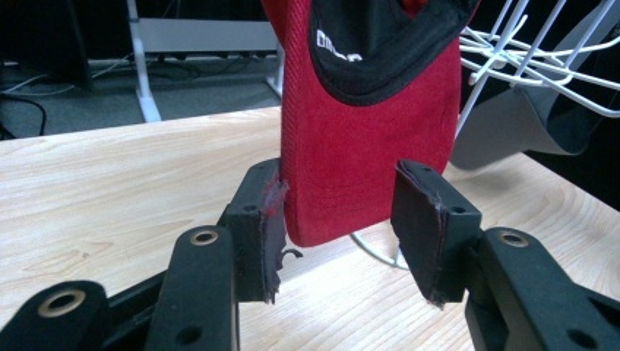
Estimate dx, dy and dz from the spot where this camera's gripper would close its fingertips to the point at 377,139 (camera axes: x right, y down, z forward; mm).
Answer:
(22, -19, 38)

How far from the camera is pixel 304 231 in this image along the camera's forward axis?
0.420 ft

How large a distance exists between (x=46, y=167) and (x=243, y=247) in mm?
379

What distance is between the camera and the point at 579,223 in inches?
17.26

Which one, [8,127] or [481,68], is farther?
[8,127]

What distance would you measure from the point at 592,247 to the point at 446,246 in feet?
1.536

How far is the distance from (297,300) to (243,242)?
0.220 m

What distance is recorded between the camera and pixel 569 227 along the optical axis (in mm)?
426

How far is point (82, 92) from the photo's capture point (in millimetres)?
1551

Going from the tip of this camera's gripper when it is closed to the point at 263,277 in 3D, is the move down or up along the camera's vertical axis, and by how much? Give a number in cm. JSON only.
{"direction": "down", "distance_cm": 2.2}

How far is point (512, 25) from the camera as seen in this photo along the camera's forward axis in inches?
8.71

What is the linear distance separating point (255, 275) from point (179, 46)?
1.711m

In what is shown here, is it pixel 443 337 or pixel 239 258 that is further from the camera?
pixel 443 337

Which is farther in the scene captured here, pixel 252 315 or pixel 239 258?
pixel 252 315

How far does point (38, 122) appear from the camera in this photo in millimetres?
1325

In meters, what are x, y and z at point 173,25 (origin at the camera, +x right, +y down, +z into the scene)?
(-0.631, -0.694, 1.455)

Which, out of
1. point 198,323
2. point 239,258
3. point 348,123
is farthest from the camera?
point 348,123

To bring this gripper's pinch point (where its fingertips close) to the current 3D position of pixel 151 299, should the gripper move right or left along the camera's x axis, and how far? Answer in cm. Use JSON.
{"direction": "left", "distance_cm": 4.2}

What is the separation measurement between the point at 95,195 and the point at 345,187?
29.6cm

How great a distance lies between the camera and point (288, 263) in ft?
0.987

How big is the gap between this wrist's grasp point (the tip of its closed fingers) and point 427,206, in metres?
0.037

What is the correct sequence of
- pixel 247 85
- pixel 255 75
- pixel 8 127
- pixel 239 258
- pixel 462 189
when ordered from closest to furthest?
1. pixel 239 258
2. pixel 462 189
3. pixel 8 127
4. pixel 247 85
5. pixel 255 75

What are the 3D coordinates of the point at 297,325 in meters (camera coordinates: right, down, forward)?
(-0.010, 0.122, 0.257)

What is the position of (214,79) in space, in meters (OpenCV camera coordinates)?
(-0.576, -0.579, 1.904)

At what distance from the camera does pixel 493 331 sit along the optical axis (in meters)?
0.064

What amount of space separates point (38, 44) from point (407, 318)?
1761mm

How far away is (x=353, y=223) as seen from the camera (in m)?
0.160
